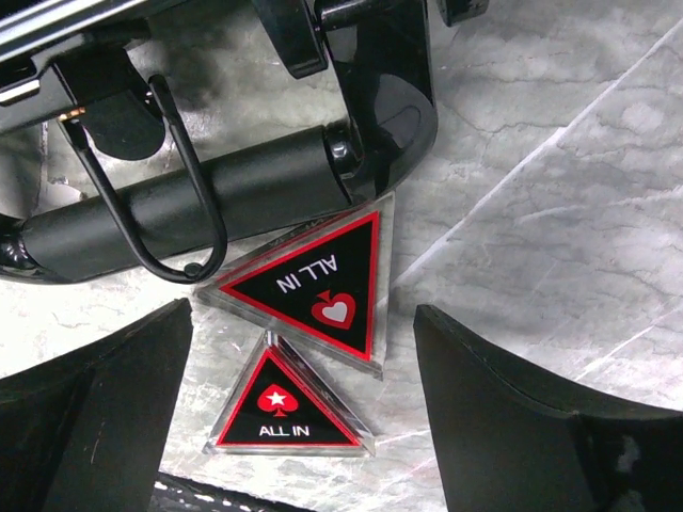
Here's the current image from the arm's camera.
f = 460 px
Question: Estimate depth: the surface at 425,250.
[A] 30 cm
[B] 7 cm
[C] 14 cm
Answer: C

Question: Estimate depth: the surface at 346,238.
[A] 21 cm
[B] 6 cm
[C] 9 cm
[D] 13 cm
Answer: D

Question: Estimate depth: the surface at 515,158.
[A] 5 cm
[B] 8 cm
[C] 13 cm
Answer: C

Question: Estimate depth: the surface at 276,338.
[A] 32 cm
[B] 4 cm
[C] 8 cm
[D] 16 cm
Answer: D

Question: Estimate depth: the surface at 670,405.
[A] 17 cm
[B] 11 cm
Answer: A

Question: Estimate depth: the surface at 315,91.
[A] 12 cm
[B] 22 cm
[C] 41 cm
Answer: A

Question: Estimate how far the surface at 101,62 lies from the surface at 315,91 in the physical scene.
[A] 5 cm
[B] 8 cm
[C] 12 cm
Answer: A

